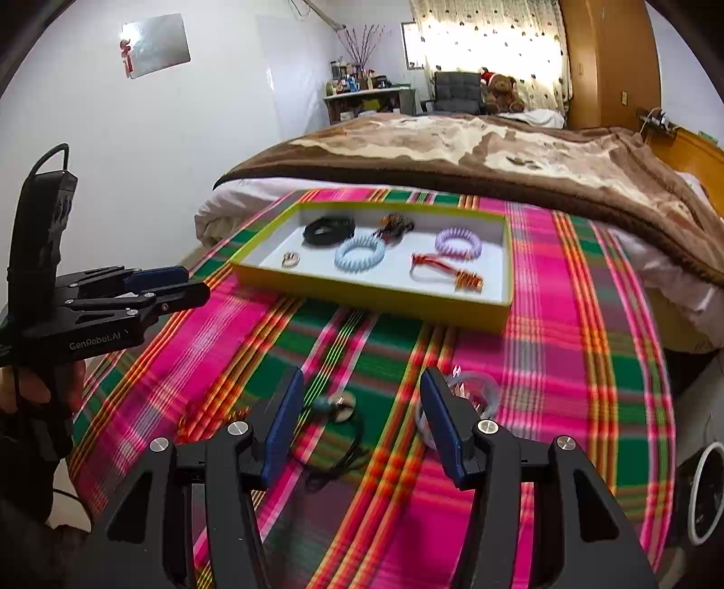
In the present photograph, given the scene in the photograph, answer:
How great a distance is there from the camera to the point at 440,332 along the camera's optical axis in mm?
213

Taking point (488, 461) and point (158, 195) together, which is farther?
point (158, 195)

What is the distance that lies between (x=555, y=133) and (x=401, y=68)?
5.401ft

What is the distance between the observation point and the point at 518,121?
1574 mm

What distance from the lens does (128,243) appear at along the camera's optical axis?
978 mm

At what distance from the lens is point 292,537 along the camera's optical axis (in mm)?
116

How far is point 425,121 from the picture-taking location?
1301 mm

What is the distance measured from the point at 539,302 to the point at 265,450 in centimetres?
24.5

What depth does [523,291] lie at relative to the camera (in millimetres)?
230

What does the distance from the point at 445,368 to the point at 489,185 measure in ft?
1.43

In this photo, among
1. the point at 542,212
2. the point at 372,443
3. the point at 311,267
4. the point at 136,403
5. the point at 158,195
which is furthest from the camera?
the point at 158,195

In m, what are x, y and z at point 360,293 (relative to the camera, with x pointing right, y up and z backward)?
(0.000, 0.009, -0.228)

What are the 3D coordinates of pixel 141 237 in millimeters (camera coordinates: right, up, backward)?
(-1089, 331, -1041)

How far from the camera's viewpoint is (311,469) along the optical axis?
15.0 cm

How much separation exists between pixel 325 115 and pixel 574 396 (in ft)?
8.89

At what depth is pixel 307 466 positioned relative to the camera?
15.2cm

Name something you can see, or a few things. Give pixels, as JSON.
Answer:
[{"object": "pendant cord", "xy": [337, 424]}]

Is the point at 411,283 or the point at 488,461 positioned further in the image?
the point at 411,283
